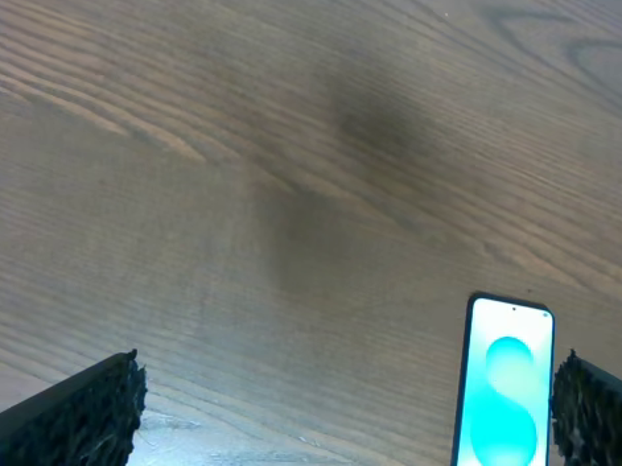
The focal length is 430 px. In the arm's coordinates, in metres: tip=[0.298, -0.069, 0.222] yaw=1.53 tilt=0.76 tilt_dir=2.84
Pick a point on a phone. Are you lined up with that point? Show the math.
Phone: at (509, 339)
Spot straight below the gripper: (276, 357)
Offset right in the image ≈ 0.183 m
Offset up in the image ≈ 0.013 m
Image right, in the arm's axes = (cos(yaw), sin(yaw)) = (cos(1.53), sin(1.53)) = (0.041, 0.999)
Image up, in the arm's axes = (-sin(yaw), cos(yaw)) = (-0.999, 0.041)
Move = offset right * image right + offset up * image up = 0.183 * (0.041, 0.999) + 0.013 * (-0.999, 0.041) = (-0.005, 0.183) m
Target = tip + move = (0.298, -0.069) + (-0.005, 0.183) = (0.293, 0.114) m
Length of the move = sqrt((-0.005)^2 + 0.183^2) = 0.183 m
Lined up (within 0.02 m)? 0.183 >= 0.02, so no
